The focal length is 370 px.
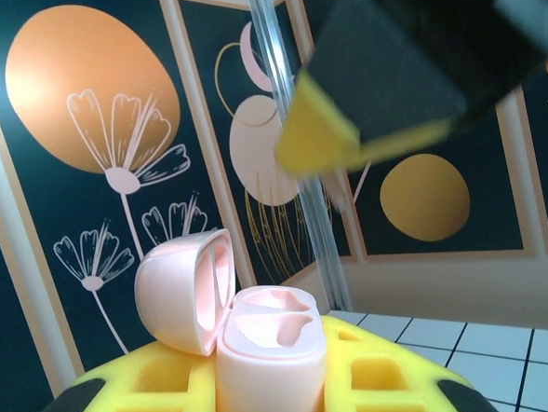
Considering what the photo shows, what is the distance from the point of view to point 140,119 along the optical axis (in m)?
0.604

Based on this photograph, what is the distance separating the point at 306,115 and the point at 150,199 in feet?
1.695

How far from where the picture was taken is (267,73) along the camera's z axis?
0.861 m

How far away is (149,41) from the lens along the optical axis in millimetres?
633

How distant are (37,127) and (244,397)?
0.549 meters

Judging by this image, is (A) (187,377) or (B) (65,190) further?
(B) (65,190)

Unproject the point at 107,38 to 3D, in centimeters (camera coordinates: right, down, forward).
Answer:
(-26.7, -26.7, 57.7)

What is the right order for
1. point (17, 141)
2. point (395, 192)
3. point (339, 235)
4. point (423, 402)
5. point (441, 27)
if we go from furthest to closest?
point (339, 235) > point (395, 192) > point (17, 141) > point (441, 27) > point (423, 402)

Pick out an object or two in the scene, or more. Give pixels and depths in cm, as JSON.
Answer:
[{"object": "case", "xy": [272, 336], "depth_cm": 7.0}]

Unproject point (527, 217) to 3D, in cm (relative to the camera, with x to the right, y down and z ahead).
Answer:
(44.1, 2.0, 64.4)

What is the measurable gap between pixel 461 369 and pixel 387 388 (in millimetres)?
594

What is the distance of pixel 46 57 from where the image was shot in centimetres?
50.6

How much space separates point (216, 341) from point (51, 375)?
0.522m

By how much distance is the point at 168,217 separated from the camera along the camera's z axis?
623 millimetres

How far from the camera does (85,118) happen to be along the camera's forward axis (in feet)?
1.764

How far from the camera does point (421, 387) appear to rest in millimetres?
64

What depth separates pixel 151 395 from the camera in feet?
0.202

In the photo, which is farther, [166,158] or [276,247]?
[276,247]
